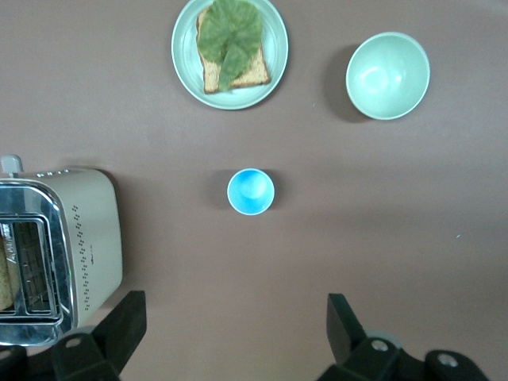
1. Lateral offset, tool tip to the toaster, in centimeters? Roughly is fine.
Best guess: 26 cm left.
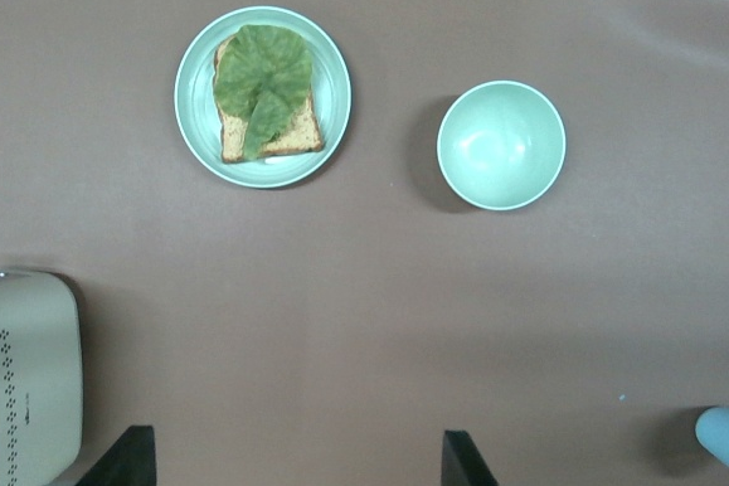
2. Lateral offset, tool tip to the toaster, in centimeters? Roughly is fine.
Best guess: 29 cm left.
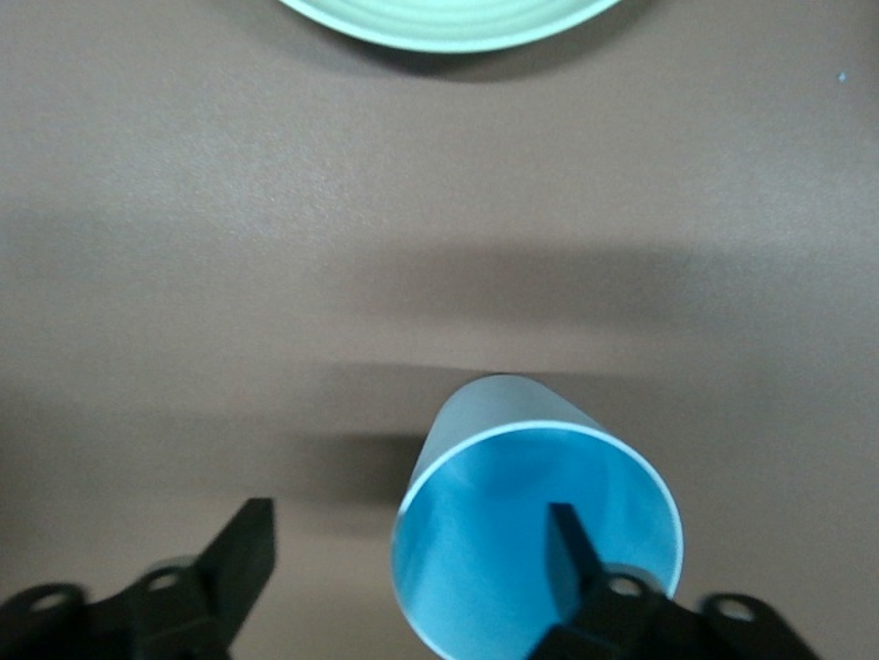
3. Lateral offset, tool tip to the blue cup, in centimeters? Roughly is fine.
Best guess: 4 cm right.
